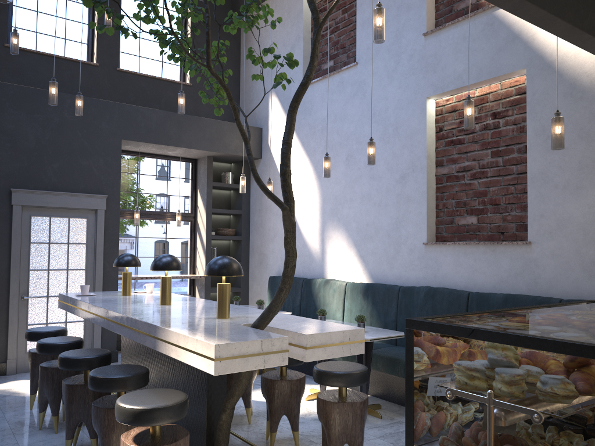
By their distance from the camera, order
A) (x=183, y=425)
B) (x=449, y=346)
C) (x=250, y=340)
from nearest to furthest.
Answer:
(x=449, y=346), (x=250, y=340), (x=183, y=425)

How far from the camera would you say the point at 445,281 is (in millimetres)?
5346

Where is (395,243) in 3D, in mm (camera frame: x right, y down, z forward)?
(1132, 181, 5921)

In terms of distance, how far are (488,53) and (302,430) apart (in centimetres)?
393

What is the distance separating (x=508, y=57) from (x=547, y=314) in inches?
150

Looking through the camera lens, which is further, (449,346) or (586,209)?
(586,209)

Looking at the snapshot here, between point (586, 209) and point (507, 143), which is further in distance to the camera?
point (507, 143)

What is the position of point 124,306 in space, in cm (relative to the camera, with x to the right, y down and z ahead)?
(-137, 62, 407)

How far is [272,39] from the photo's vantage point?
8.21 meters

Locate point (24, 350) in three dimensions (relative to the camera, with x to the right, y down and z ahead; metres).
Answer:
(-3.30, 1.48, 6.24)

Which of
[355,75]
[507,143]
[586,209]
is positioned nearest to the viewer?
[586,209]

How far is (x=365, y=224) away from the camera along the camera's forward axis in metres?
6.34

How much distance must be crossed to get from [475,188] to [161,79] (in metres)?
5.28

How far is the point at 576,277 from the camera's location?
4.28 metres

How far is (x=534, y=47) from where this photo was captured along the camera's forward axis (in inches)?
183

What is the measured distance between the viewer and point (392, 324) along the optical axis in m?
5.66

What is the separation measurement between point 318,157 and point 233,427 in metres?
3.93

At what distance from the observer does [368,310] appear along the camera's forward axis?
5.96 m

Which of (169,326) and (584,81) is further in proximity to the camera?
(584,81)

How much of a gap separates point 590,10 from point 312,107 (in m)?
5.12

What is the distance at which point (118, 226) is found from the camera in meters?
6.95

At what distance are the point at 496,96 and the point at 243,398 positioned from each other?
3.76 meters

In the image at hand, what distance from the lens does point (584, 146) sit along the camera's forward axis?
4.27 metres
